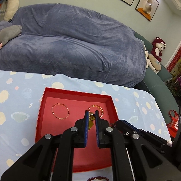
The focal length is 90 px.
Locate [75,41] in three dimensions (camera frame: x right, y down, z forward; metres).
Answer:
(-0.165, -0.542, 0.834)

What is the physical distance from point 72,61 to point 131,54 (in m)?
0.82

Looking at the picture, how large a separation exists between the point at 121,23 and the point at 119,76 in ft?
3.33

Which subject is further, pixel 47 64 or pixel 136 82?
pixel 136 82

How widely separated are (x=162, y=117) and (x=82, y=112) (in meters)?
0.57

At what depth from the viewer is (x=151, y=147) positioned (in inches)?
1.77

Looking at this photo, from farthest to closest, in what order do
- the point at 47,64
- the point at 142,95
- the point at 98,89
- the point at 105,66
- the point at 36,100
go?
the point at 105,66
the point at 47,64
the point at 142,95
the point at 98,89
the point at 36,100

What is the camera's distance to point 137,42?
41.79 inches

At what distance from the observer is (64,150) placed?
5.0cm

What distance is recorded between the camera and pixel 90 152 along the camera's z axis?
0.675ft

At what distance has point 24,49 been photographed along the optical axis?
54.0cm

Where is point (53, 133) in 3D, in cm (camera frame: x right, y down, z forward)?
(-10.6, 12.4, 21.0)

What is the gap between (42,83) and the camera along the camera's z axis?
1.016ft

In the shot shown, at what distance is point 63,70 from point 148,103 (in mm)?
751

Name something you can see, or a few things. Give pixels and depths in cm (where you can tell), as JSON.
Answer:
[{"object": "yellow bead bracelet", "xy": [91, 118]}, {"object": "red tray", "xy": [41, 111], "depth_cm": 21.5}, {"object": "dark red bead bracelet", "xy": [98, 178]}, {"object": "dark purple bead bracelet", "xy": [112, 124]}, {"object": "blue blanket", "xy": [70, 46], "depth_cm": 73.6}, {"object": "grey plush toy", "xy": [6, 35]}]

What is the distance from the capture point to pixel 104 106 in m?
0.34

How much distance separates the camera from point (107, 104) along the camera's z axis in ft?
1.10

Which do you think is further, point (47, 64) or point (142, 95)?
point (47, 64)
